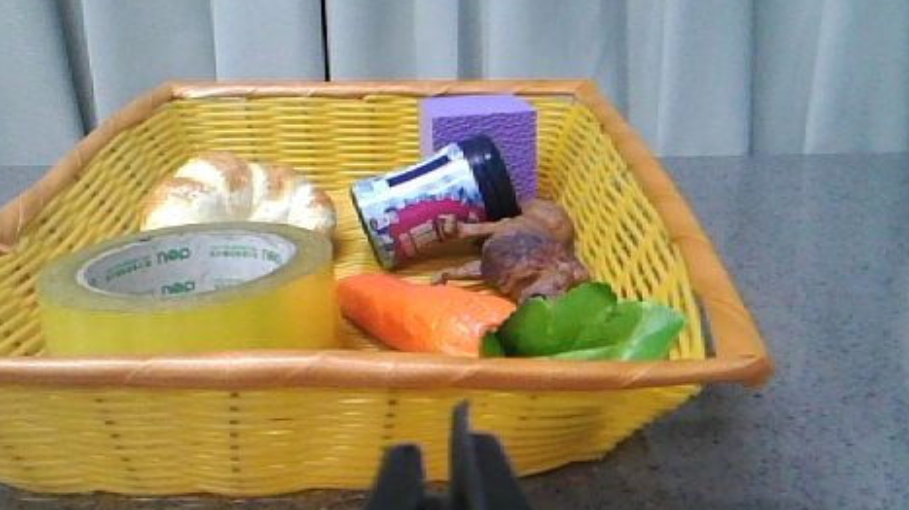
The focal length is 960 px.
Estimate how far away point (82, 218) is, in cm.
47.5
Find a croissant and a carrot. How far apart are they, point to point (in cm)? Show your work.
Croissant: at (218, 185), depth ≈ 49.8 cm
Carrot: at (407, 314), depth ≈ 37.5 cm
Offset in the image plane ≈ 11.6 cm
Depth offset = 49.8 − 37.5 = 12.3 cm
Total distance = √(offset in the image plane² + depth offset²) = √(11.6² + 12.3²) = 16.9 cm
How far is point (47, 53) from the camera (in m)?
0.753
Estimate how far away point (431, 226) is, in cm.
48.2
